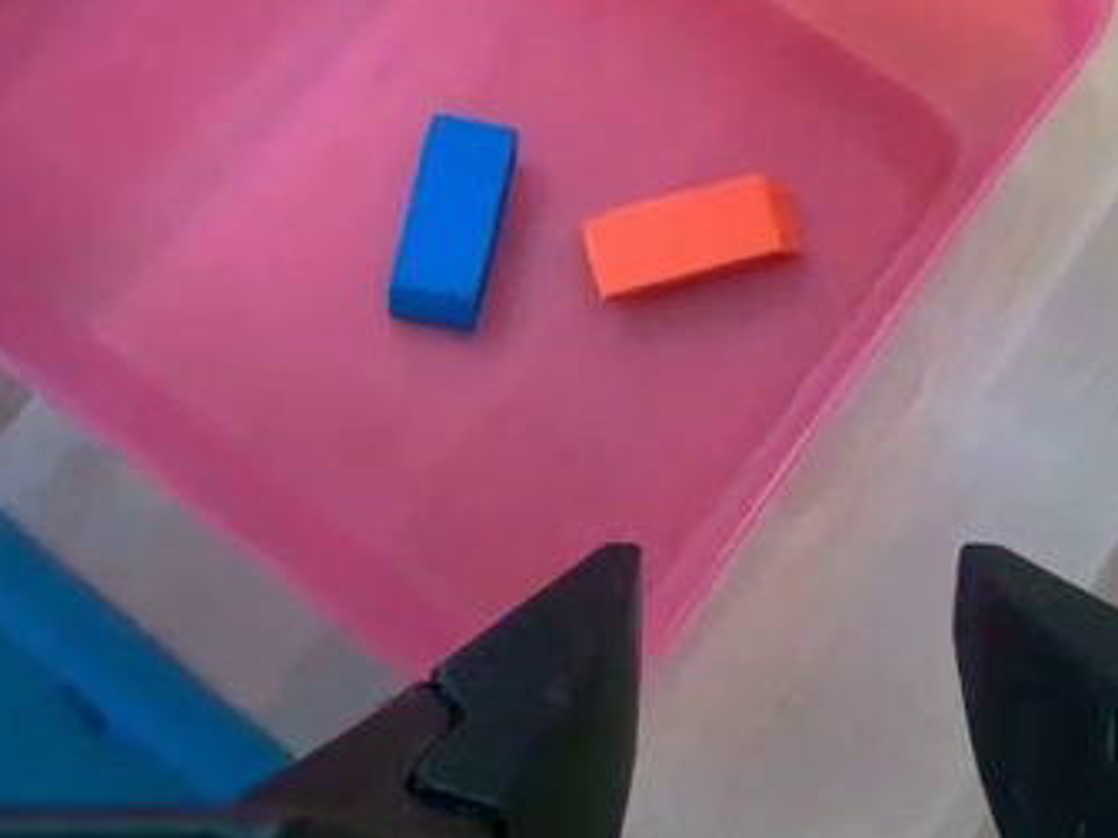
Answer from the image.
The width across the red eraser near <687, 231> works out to 0.02 metres.
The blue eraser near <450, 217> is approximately 0.02 metres in width.
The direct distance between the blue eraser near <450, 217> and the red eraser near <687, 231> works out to 0.05 metres.
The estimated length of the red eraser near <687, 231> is 0.05 metres.
